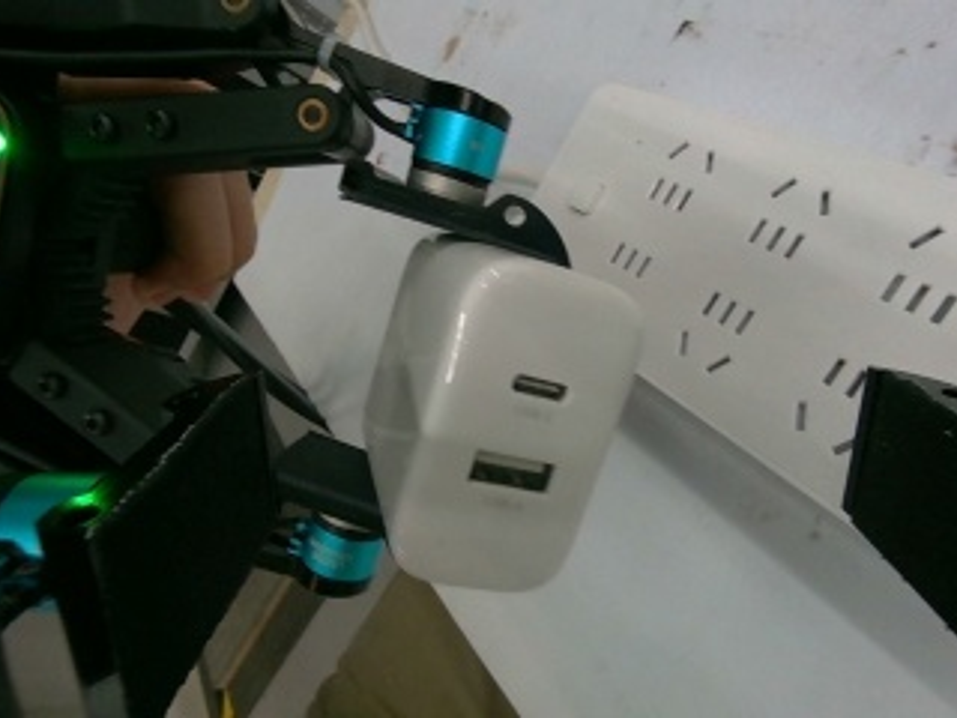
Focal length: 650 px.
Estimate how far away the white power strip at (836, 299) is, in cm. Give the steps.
Actual size ≈ 8.8 cm
Endpoints: (788, 477), (874, 162)
Apparent size = √((874 - 788)² + (477 - 162)²) = 327 px
Distance from the camera = focal length · actual size / apparent size = 650 · 8.8 / 327 = 17.5 cm
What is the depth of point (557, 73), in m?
0.318
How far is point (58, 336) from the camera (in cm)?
9.8
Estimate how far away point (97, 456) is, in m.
0.103
